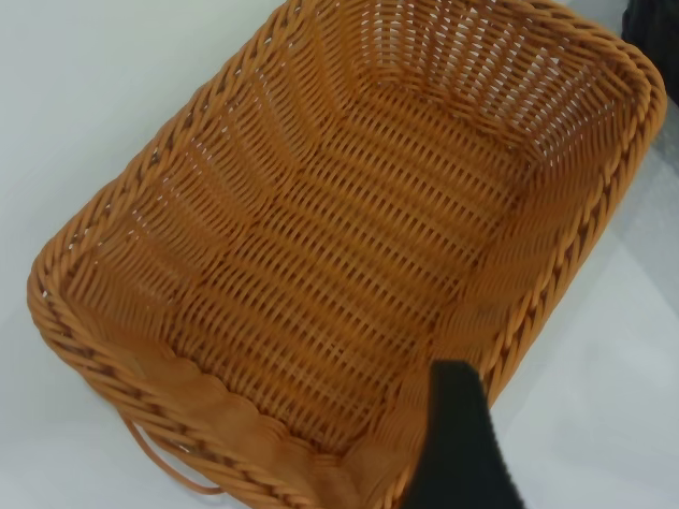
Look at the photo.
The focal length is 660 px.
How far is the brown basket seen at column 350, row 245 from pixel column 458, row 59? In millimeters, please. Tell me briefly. Somewhere around 145 millimetres.
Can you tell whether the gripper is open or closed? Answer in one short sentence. The gripper looks open, with its dark fingers apart at the edges of the view.
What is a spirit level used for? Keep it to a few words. Checking if a surface is level
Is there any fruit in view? No, there isn't any.
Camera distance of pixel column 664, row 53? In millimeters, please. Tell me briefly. About 441 millimetres from the camera.
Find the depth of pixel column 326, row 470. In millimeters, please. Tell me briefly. About 361 millimetres from the camera.
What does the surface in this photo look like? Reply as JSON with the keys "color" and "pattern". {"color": "white", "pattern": "plain"}
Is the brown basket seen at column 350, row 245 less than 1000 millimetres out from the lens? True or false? True.
